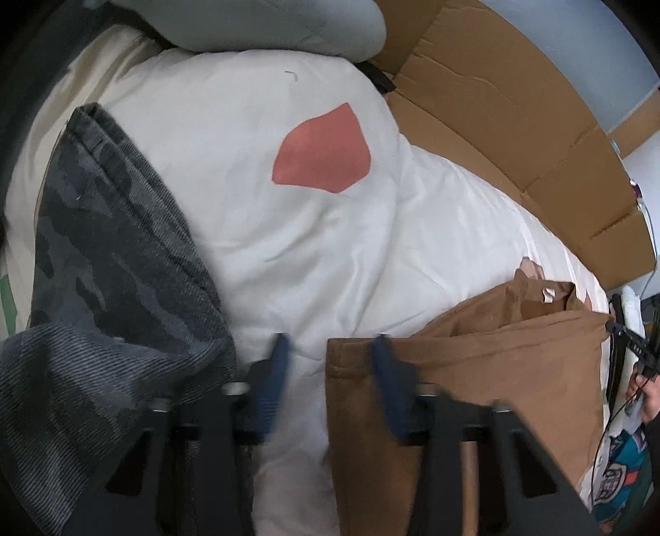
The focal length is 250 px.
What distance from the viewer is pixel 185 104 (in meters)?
0.094

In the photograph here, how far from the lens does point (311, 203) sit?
0.132 metres

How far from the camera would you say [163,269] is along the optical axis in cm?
8.6

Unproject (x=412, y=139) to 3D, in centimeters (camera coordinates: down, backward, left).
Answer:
(-17.3, -27.5, -9.7)

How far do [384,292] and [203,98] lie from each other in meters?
0.160

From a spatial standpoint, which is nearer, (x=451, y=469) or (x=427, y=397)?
(x=451, y=469)

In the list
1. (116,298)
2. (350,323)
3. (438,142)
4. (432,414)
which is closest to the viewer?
(432,414)

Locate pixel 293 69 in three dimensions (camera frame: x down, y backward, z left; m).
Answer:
(-0.127, -0.115, 0.025)

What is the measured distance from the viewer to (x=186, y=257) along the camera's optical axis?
92mm

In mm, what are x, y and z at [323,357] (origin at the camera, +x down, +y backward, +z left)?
(42, -128, 6)

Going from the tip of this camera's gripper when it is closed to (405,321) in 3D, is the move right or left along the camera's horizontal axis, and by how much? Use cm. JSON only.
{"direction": "right", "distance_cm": 4.6}

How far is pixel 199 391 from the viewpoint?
86mm

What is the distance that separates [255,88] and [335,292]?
0.125m

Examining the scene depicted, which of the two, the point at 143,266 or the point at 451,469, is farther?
the point at 143,266

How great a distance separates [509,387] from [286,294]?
0.189m

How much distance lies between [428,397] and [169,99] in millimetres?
183

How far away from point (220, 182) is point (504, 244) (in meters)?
0.270

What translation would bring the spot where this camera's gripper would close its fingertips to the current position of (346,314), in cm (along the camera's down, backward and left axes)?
(-1.4, -0.9, -0.6)

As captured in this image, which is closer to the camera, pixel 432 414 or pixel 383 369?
pixel 432 414

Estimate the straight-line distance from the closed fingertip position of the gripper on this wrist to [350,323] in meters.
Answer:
0.015

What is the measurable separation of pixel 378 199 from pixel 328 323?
0.085 meters

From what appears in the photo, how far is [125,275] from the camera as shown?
8.6cm

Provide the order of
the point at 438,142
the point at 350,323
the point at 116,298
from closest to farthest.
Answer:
the point at 116,298 → the point at 350,323 → the point at 438,142

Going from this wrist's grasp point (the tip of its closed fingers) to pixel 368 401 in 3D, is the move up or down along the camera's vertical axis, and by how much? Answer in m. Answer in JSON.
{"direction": "down", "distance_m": 0.028}

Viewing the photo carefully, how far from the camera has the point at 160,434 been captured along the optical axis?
52 mm

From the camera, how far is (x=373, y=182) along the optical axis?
15.8 centimetres

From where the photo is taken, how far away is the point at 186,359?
8.0cm
